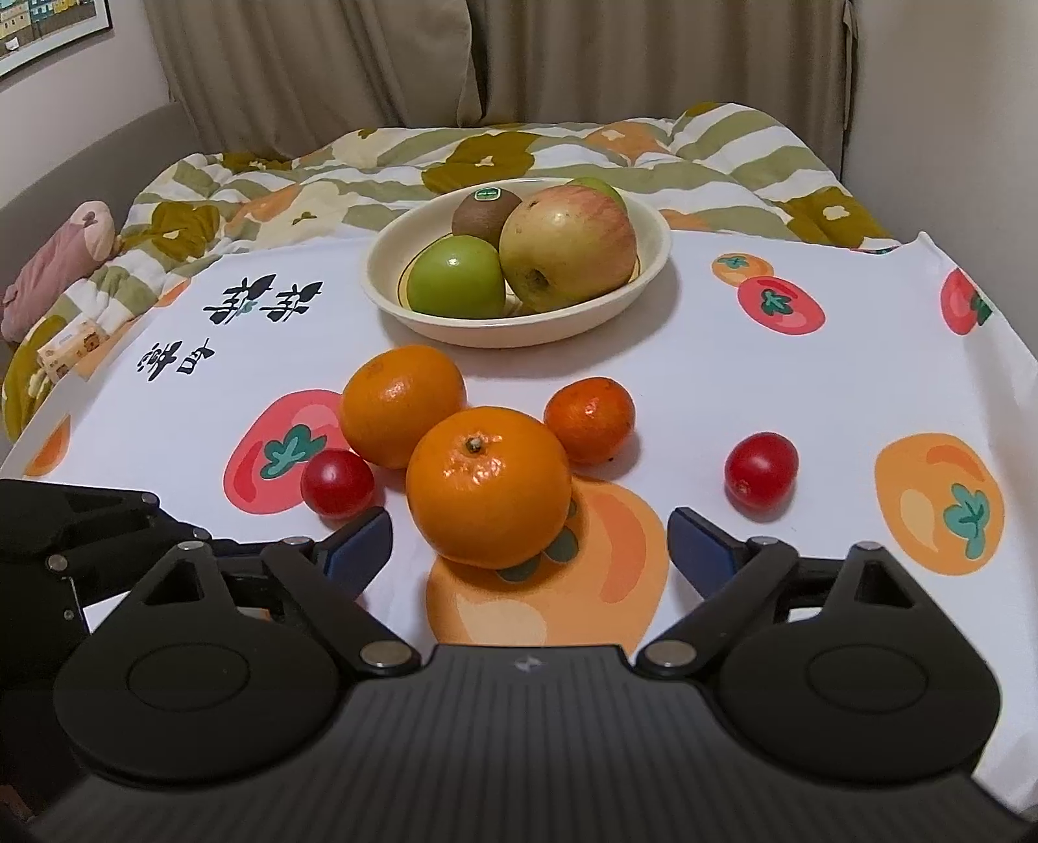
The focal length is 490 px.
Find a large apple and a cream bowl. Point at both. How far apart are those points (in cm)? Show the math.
Large apple: at (567, 244), depth ≈ 21.9 cm
Cream bowl: at (390, 255), depth ≈ 32.0 cm
Gap in the image plane ≈ 11.7 cm
Depth gap = 32.0 − 21.9 = 10.1 cm
Straight-line distance = √(gap in the image plane² + depth gap²) = √(11.7² + 10.1²) = 15.5 cm
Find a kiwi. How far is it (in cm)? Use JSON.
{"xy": [481, 214], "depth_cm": 31.3}
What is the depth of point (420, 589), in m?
0.17
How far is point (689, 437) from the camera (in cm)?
21.2
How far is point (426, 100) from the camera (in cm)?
110.3
